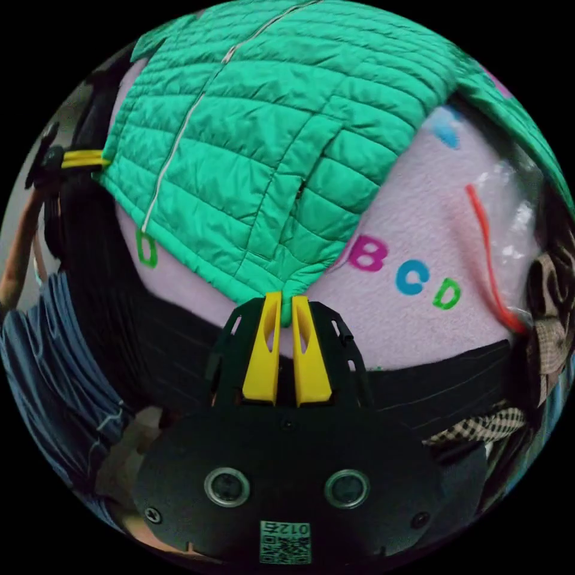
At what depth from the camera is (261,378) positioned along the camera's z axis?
0.063 metres

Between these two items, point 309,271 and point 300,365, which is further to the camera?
point 309,271

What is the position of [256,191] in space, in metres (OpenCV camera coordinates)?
(-0.023, -0.073, 0.109)

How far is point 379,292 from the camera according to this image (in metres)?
0.146

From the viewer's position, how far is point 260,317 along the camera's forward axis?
0.093m

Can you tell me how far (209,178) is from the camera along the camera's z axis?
112mm

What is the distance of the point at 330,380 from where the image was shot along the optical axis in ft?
0.207

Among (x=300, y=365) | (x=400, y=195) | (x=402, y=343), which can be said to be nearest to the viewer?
(x=300, y=365)

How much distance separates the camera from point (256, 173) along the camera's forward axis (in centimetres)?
10.4

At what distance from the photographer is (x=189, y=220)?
130 millimetres

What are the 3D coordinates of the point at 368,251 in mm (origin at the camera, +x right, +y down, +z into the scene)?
(69, -34, 133)

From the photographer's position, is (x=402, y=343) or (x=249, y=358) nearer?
(x=249, y=358)

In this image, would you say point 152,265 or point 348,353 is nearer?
point 348,353

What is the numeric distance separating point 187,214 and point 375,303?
0.650ft

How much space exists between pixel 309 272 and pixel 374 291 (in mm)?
69

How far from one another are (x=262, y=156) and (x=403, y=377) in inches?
11.53

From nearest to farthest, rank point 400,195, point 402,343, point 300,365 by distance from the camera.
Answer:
point 300,365 → point 400,195 → point 402,343

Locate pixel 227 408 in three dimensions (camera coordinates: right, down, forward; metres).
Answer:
(-0.020, 0.039, 0.046)

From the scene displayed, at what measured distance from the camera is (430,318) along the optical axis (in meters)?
0.139

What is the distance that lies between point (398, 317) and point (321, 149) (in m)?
0.163

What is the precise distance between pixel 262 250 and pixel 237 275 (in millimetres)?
35

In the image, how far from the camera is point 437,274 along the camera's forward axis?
0.120 meters

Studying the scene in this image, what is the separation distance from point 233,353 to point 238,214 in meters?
0.101
